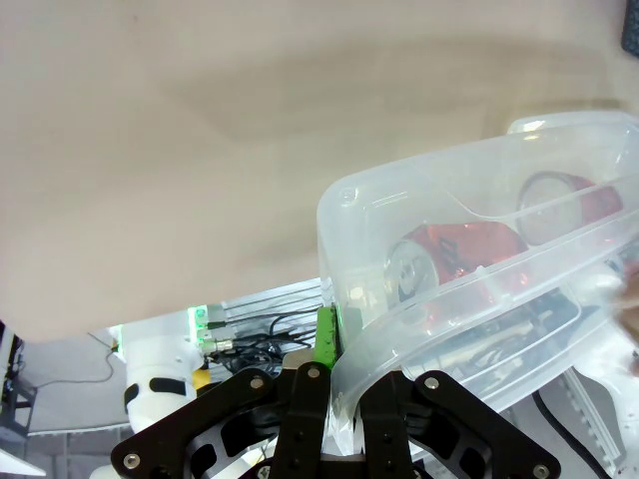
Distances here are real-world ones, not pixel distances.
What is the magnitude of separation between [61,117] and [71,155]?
37 mm

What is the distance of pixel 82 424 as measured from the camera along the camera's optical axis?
2.415m

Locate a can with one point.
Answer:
[449,254]

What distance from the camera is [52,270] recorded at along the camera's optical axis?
12.95 inches

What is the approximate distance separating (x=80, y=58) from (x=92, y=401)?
2.833 meters

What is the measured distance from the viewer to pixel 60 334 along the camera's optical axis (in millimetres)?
401

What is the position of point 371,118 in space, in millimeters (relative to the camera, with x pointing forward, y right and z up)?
(322, 49, 118)

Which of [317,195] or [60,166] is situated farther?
[317,195]

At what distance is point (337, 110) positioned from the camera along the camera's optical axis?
30.8cm

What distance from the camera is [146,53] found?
226 mm

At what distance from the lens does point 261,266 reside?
418mm

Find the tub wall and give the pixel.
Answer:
(400, 230)

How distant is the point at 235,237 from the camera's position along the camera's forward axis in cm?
37.6

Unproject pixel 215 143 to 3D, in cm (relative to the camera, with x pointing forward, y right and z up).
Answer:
(29.7, -9.0, 8.8)

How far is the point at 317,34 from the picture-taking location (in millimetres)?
254

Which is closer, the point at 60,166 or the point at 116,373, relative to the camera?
the point at 60,166

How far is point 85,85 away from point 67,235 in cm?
16.1

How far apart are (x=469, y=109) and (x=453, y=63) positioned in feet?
0.195

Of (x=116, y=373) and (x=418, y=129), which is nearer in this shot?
(x=418, y=129)
